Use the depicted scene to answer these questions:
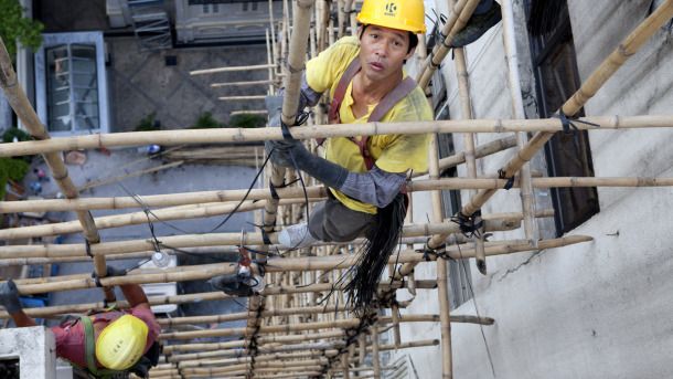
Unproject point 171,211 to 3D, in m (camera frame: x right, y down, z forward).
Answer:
(-0.82, 0.11, 5.12)

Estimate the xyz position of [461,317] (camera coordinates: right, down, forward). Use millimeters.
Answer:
(826, 845, 6762)

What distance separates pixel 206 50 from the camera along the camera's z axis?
59.4 feet

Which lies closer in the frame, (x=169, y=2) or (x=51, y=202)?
(x=51, y=202)

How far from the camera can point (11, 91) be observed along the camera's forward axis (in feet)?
12.0

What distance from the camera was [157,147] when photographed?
16625 millimetres

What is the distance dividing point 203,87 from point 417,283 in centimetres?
1182

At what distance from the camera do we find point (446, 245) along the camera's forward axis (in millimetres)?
5887

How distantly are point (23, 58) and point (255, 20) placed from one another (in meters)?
3.88

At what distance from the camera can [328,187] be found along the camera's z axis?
4.51 metres

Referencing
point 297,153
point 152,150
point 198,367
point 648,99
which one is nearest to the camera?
point 297,153

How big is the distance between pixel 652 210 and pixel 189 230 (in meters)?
11.7

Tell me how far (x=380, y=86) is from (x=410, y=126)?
49 centimetres

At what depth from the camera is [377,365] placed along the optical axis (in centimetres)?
789

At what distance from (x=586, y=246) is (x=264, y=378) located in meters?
5.82

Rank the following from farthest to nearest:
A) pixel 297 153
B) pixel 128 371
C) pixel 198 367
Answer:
pixel 198 367 > pixel 128 371 > pixel 297 153

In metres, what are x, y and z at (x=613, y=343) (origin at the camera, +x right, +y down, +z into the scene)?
(1.40, 0.77, 5.17)

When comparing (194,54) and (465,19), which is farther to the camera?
(194,54)

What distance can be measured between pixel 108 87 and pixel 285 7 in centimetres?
832

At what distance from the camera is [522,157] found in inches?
182

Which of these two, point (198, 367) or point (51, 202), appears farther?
point (198, 367)

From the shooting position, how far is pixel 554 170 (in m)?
6.50

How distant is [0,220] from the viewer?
43.7ft
